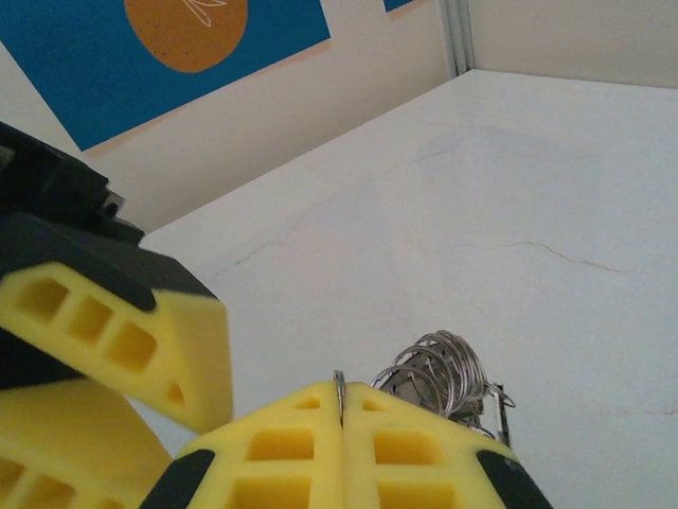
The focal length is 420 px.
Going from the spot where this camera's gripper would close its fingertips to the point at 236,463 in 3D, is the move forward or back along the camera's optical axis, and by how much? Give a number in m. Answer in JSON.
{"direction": "back", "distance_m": 0.033}

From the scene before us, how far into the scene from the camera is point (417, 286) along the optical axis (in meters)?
0.344

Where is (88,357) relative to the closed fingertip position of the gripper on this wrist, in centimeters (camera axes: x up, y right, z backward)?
(1.0, -5.9, -0.2)

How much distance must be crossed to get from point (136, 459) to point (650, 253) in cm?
34.0

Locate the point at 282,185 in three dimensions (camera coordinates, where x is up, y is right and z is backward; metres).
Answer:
(0.098, -0.077, -0.592)

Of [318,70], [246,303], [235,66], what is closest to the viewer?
[246,303]

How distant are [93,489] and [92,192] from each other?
86 mm

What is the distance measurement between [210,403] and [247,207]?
48.7cm

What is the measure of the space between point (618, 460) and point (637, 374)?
55mm

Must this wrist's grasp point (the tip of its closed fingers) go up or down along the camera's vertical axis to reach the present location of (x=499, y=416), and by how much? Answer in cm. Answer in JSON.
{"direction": "down", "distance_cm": 5.7}

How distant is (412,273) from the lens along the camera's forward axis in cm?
35.9

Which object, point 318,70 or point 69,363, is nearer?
point 69,363

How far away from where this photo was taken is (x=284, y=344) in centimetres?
34.1

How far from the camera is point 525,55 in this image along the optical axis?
64.8 centimetres

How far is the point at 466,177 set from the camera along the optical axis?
1.486 ft

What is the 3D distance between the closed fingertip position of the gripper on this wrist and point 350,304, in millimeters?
260

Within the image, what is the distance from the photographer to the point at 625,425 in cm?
21.5

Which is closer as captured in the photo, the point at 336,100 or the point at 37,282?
the point at 37,282

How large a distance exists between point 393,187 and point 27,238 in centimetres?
42.0

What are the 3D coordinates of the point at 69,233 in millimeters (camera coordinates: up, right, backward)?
(5, -65, -100)

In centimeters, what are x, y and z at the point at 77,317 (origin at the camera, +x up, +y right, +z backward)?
(-1.5, -6.1, -9.7)

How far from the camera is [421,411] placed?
0.251 feet

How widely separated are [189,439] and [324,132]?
0.549 m

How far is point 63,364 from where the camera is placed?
0.435 feet

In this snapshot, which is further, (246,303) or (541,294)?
(246,303)

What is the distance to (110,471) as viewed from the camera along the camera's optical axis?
0.103 metres

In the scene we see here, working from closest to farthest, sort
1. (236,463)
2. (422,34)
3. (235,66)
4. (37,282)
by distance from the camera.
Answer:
(236,463) < (37,282) < (235,66) < (422,34)
